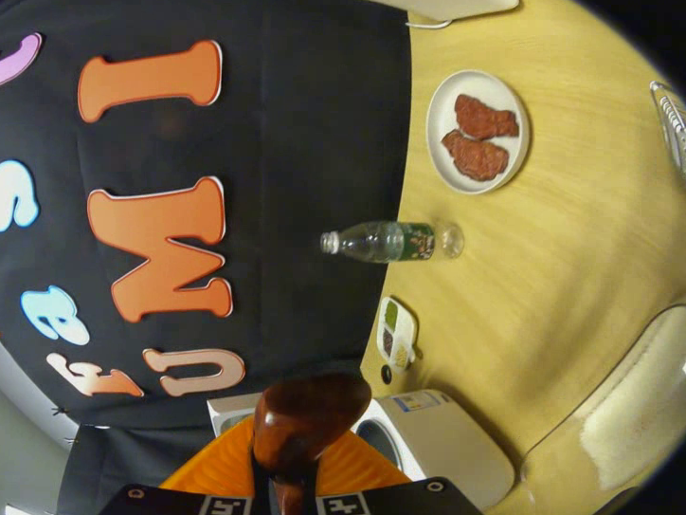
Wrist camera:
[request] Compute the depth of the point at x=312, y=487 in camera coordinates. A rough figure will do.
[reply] 3 in.
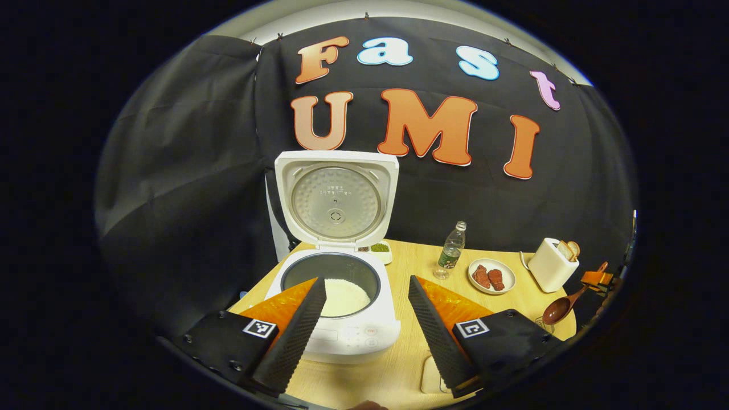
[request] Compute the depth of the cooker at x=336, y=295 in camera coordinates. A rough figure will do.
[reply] 15 in.
